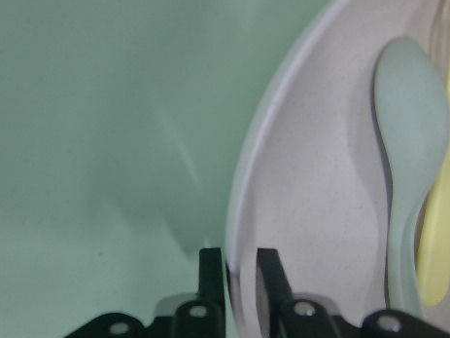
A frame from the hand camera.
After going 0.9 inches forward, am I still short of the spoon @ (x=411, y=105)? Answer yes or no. Yes.
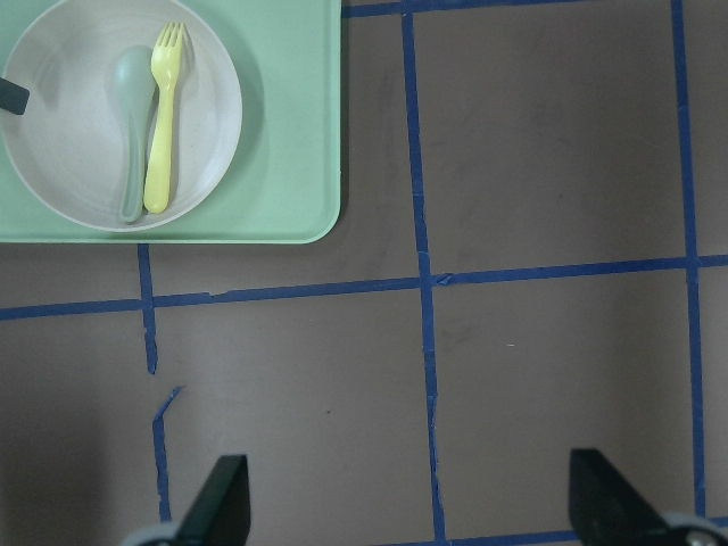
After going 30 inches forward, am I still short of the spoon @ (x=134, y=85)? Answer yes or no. No.
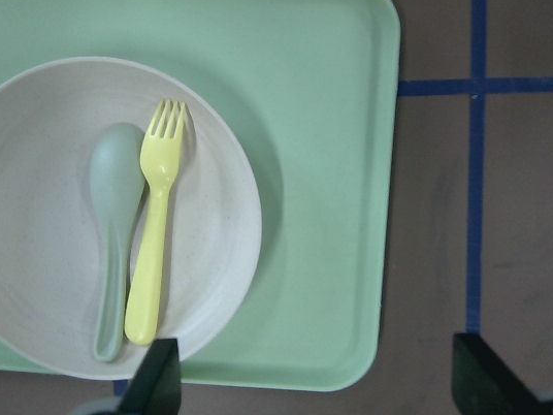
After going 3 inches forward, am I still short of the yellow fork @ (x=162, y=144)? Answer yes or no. Yes.
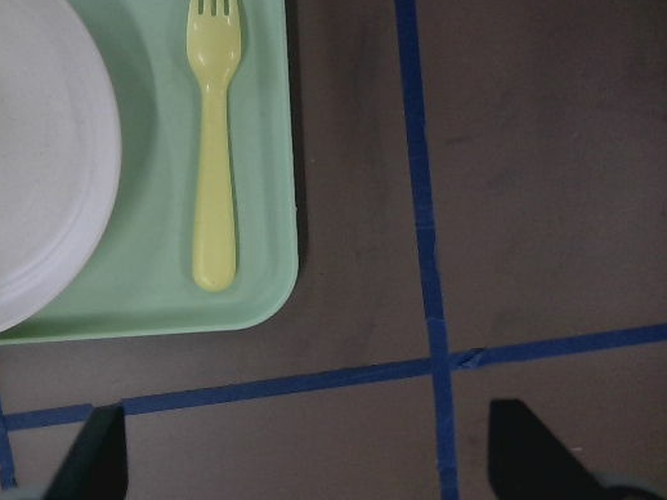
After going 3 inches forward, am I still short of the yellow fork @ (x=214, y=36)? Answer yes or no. Yes.
